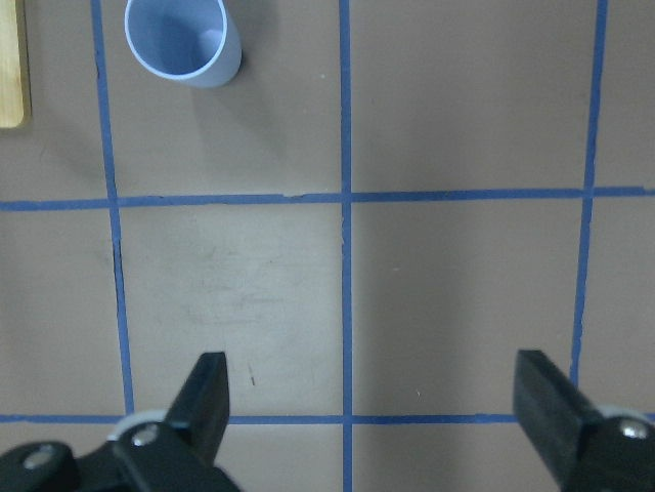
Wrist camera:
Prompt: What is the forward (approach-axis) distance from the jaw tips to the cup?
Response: Approx. 32.8cm.

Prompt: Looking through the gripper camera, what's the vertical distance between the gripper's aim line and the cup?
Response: 16.6cm up.

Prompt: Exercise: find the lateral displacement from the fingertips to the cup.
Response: 16.0cm to the left.

